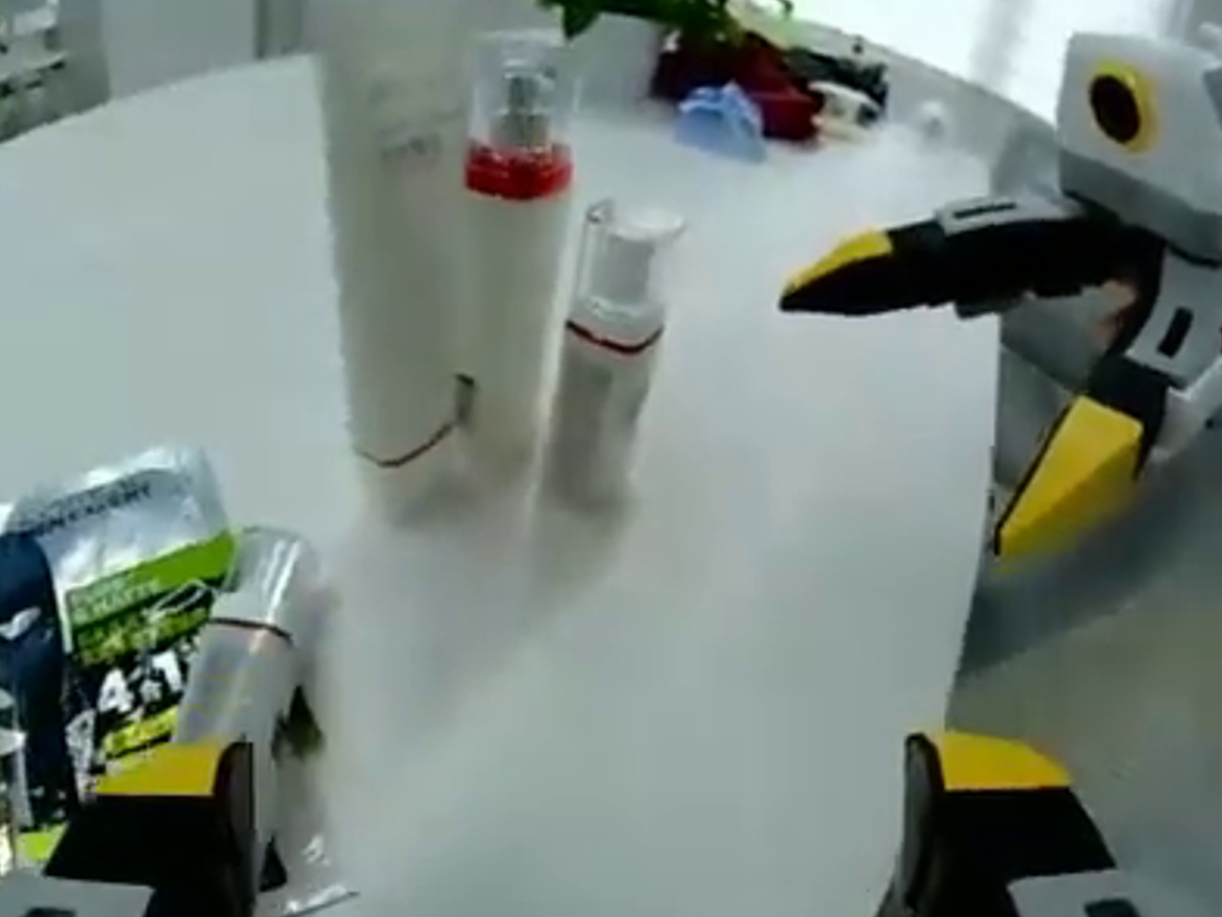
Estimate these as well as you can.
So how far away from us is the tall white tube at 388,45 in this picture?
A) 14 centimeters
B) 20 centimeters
A

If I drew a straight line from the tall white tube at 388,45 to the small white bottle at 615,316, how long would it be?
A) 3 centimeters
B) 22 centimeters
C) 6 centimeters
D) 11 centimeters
D

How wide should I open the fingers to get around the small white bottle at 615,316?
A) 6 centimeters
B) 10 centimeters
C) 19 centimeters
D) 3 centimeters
D

